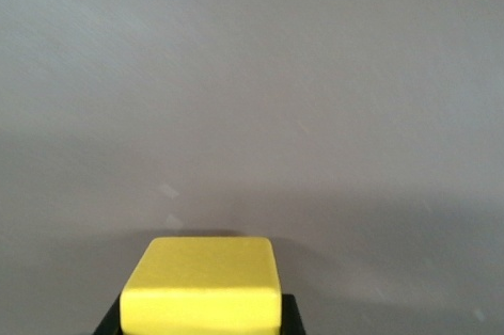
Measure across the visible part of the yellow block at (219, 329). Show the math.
Physical span ~ 4.7 cm
Endpoints: (122, 329), (280, 329)
Apparent span = 280 - 122 = 158 px
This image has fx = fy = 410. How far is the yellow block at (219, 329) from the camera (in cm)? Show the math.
Depth = focal length * physical span / apparent span = 410 * 4.7 / 158 = 12.2 cm
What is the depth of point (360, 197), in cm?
18.4
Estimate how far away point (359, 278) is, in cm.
18.8
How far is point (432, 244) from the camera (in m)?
0.18
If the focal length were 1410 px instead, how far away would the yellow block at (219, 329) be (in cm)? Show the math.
Depth = focal length * physical span / apparent span = 1410 * 4.7 / 158 = 41.9 cm
